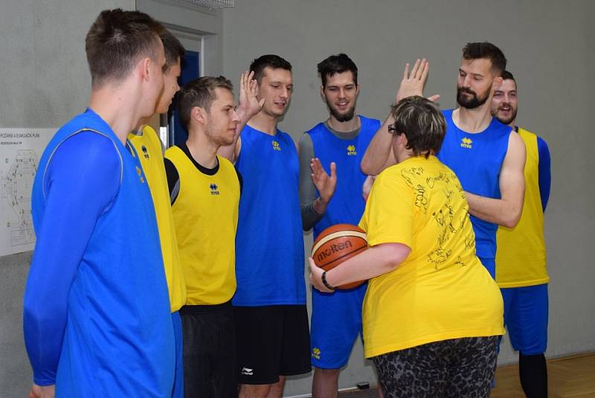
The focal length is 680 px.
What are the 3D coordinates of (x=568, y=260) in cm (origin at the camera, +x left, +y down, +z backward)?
(-232, 52, -581)

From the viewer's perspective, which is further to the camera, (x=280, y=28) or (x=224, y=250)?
(x=280, y=28)

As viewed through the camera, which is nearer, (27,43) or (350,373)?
(27,43)

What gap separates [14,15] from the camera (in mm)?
2479

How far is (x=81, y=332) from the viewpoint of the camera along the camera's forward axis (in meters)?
1.55

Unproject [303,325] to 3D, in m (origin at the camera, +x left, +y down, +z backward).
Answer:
(-0.03, 0.62, -3.31)

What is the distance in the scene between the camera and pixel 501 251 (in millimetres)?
3877

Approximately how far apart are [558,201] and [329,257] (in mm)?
3702

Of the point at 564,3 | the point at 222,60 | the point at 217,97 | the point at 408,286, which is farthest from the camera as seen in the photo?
the point at 564,3

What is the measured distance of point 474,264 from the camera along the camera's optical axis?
2453 mm

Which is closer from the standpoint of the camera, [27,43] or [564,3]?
[27,43]

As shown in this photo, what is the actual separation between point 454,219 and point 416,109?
0.42 metres

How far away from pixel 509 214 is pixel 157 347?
1994mm

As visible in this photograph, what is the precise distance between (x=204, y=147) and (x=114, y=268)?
1.27 m

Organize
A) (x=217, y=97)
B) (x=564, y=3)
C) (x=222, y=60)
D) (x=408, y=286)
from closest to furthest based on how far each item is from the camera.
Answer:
(x=408, y=286) → (x=217, y=97) → (x=222, y=60) → (x=564, y=3)

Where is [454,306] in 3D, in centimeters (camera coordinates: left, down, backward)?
(-53, 36, -230)

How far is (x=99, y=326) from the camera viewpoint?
1.55m

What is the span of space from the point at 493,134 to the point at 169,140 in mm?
1879

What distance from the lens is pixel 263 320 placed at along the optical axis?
318 cm

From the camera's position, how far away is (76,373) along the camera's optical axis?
1.56 meters

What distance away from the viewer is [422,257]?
2.32 metres

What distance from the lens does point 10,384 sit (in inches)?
101

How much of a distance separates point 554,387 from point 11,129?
4.03m
